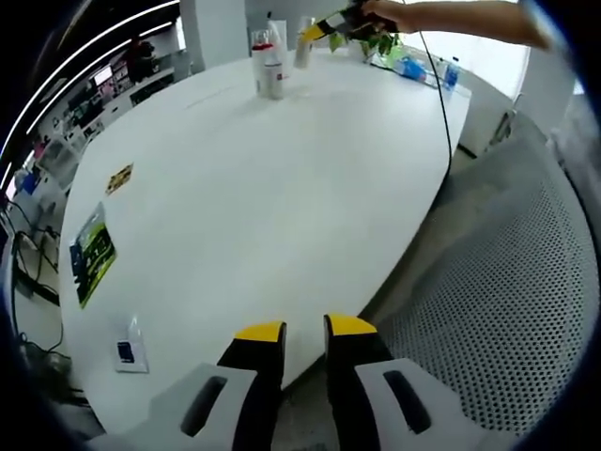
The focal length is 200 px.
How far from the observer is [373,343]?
0.07 metres

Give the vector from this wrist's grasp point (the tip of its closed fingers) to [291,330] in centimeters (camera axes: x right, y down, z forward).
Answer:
(-0.7, 2.8, 1.1)

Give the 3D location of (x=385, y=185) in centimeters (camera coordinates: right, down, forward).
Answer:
(9.5, -4.7, 21.6)

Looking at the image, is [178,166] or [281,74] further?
[281,74]

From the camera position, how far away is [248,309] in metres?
0.14

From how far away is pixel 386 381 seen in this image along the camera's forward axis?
0.05 metres

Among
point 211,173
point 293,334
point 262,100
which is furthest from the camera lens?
point 262,100

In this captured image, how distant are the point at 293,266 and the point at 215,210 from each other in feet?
0.34

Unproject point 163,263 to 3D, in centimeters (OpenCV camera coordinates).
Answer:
(-14.1, 3.8, 16.2)

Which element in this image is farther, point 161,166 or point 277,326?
point 161,166

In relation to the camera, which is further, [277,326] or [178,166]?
[178,166]

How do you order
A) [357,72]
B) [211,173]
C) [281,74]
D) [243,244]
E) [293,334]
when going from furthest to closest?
1. [357,72]
2. [281,74]
3. [211,173]
4. [243,244]
5. [293,334]

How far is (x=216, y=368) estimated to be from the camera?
5.5 centimetres

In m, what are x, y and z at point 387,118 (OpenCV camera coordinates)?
(0.160, -0.205, 0.319)

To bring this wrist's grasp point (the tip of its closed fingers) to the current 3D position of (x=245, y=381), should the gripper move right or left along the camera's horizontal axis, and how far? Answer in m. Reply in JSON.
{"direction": "left", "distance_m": 0.018}

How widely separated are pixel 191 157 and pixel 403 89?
62.9 cm

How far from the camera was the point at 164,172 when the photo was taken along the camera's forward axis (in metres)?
0.24

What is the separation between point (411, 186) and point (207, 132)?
0.33 metres

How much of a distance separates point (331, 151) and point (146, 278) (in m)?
0.27

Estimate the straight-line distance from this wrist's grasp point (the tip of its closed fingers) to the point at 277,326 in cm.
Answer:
3.2

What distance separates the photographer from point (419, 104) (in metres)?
0.40

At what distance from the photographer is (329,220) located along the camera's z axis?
19.0cm

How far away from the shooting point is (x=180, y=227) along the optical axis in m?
0.18

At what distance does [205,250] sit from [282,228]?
0.08 meters

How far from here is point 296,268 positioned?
16.4 cm

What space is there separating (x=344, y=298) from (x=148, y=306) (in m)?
0.18

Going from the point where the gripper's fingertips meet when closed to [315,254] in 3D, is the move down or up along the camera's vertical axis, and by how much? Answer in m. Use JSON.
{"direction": "up", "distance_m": 0.026}
